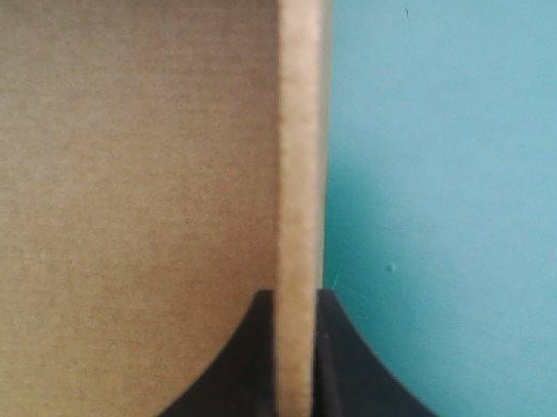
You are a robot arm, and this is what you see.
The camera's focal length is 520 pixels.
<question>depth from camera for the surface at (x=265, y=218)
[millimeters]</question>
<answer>160 millimeters.</answer>
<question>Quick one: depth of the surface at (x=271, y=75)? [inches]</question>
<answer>5.9 inches.</answer>
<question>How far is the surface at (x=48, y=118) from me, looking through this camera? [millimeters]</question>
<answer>157 millimeters.</answer>
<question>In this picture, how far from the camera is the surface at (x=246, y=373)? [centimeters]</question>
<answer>8.4 centimeters.</answer>
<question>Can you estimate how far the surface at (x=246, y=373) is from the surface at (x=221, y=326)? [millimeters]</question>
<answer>89 millimeters.</answer>
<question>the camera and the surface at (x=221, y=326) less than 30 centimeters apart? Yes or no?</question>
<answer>Yes.</answer>
